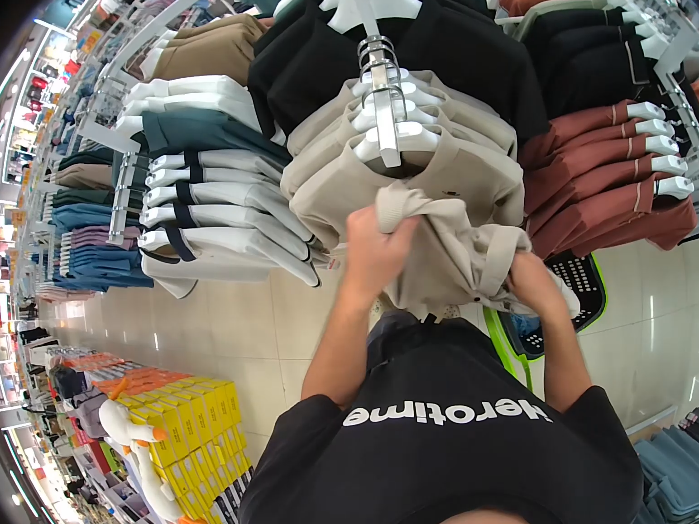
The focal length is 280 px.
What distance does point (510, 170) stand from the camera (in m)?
0.408

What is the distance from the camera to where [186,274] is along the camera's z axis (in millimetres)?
702

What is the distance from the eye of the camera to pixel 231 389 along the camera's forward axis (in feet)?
5.664

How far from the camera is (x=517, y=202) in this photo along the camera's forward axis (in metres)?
0.505

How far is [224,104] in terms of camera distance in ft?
1.541

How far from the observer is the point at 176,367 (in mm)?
2078

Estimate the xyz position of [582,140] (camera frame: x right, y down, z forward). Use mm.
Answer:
(435, -245, 349)

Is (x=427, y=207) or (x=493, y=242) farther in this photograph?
(x=493, y=242)

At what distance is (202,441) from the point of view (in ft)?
4.226

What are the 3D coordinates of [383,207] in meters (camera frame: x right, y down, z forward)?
(0.033, -0.054, 0.272)

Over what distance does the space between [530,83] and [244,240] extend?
61.9 cm

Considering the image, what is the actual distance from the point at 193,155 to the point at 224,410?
1.721 m

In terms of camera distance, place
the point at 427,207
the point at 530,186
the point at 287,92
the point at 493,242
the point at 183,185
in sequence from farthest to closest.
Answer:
1. the point at 183,185
2. the point at 530,186
3. the point at 287,92
4. the point at 493,242
5. the point at 427,207

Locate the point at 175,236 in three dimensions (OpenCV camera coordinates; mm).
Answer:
(-372, -59, 508)

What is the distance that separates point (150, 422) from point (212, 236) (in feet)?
3.995

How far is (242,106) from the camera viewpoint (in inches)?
19.58

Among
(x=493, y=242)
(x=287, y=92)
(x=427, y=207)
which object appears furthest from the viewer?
(x=287, y=92)

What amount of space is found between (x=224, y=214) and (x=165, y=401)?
1.459m

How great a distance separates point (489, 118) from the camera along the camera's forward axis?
1.312ft

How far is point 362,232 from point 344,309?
0.100 metres

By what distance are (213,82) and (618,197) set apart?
0.842m

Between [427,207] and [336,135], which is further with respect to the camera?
[336,135]

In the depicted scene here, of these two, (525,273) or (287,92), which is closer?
(525,273)
